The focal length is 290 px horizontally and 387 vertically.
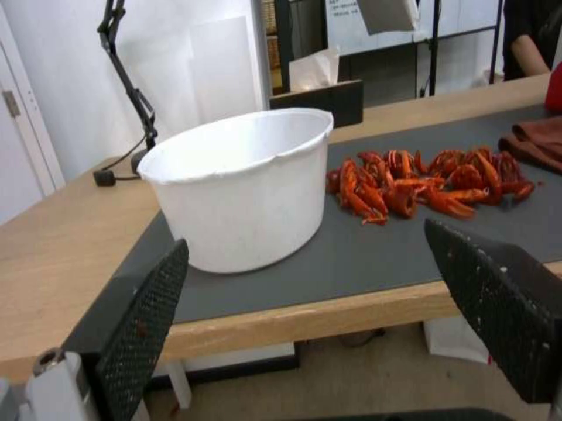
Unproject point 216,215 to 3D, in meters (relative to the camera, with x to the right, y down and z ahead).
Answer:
(-0.061, 0.002, 0.269)

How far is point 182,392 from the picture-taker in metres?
1.08

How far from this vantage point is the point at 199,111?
0.86 metres

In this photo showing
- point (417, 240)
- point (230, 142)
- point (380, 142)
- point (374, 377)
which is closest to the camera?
point (417, 240)

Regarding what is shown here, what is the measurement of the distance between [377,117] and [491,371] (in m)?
0.82

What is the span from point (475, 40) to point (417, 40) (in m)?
0.53

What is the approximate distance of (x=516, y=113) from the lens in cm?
59.8

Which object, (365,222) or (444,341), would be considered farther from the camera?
(444,341)

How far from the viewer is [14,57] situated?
0.73m

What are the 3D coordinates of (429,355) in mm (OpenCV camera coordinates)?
(562, 406, 1076)

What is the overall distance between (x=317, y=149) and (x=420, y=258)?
5.19 inches

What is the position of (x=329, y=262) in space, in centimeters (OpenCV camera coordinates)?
(5.2, 4.0, 30.4)

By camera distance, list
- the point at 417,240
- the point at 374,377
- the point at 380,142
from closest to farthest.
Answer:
the point at 417,240 → the point at 380,142 → the point at 374,377

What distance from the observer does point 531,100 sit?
25.73 inches

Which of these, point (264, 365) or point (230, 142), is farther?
point (264, 365)

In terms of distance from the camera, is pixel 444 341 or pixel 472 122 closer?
pixel 472 122

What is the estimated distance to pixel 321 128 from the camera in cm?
37.0

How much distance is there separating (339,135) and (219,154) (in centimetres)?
34.4

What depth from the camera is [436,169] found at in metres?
0.40

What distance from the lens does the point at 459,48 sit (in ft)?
7.90

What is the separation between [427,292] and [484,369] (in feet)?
3.38

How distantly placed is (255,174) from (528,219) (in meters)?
0.30

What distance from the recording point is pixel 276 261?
307 mm
